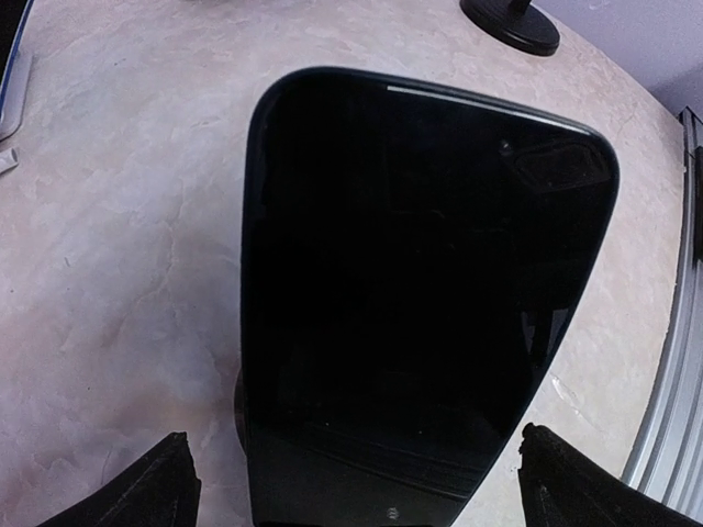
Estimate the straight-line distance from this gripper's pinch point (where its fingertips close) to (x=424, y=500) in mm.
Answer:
28

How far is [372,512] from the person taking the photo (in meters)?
0.102

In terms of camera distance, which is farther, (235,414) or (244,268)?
(235,414)

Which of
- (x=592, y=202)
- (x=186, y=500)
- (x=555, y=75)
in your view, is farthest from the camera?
(x=555, y=75)

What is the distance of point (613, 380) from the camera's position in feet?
0.595

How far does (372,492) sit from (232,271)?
0.370 ft

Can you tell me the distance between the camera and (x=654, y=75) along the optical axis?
1.266ft

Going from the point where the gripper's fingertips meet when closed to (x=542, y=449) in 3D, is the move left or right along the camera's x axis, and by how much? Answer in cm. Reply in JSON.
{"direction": "right", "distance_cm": 4.6}

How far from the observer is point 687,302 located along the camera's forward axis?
0.219 meters

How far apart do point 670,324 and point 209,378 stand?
29.0cm

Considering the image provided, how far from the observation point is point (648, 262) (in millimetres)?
225

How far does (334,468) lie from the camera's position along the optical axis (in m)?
0.093

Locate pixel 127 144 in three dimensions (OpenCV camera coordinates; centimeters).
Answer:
(-12.8, -6.8, 18.8)

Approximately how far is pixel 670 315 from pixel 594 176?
0.241 metres

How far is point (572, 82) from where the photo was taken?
30.5cm

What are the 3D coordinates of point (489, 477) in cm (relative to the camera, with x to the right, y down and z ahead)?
(6.2, 9.7, 15.1)

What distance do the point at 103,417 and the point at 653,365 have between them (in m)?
0.303

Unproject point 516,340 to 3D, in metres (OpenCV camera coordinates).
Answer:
(0.035, 0.016, 0.077)

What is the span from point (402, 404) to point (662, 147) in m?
0.413

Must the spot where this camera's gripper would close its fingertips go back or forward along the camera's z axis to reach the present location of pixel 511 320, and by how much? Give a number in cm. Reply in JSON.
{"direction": "back", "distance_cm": 2.0}

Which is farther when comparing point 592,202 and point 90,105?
point 90,105

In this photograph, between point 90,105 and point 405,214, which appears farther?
point 90,105

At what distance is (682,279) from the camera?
228 millimetres

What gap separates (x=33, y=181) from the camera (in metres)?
0.168

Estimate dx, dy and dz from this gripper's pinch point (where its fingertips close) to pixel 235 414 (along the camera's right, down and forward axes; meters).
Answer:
(-0.049, 0.010, 0.051)

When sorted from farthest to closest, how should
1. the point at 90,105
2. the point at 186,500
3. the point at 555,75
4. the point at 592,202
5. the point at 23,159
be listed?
1. the point at 555,75
2. the point at 90,105
3. the point at 23,159
4. the point at 186,500
5. the point at 592,202

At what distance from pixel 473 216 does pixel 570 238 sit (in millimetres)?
22
